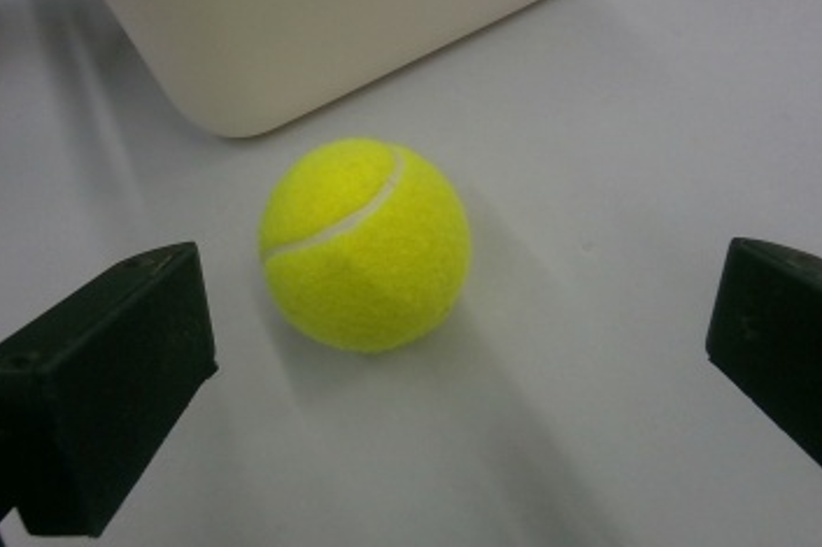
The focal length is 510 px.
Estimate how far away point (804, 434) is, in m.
0.074
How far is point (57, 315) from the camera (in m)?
0.066
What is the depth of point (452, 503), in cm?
15.2
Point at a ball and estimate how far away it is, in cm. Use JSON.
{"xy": [366, 243], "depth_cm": 13.3}
